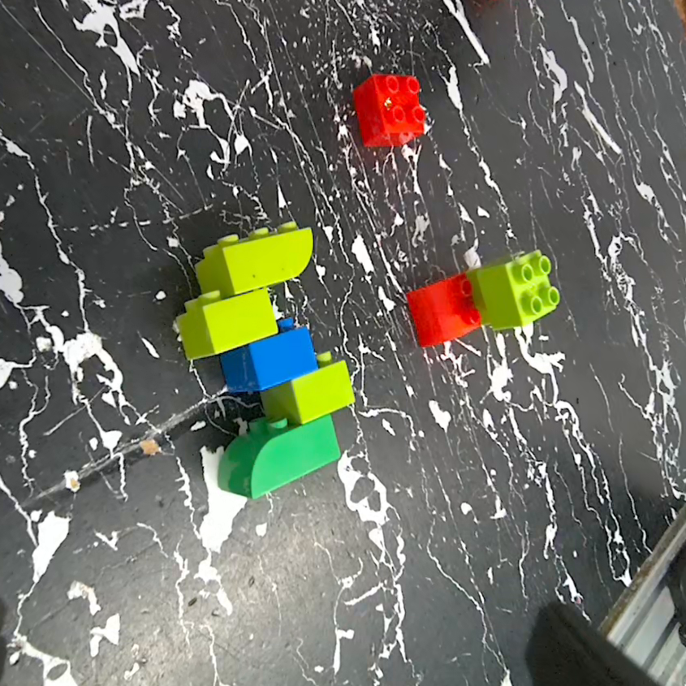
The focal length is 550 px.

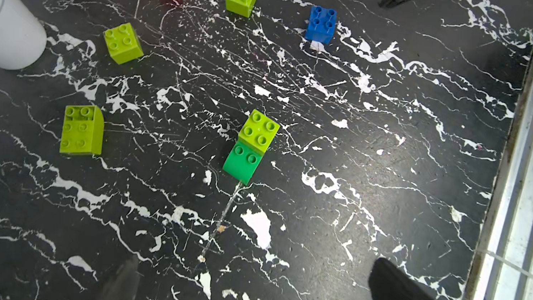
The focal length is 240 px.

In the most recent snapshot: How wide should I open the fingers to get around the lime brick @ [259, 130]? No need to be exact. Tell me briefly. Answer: Measured across, the lime brick @ [259, 130] comes to 3 centimeters.
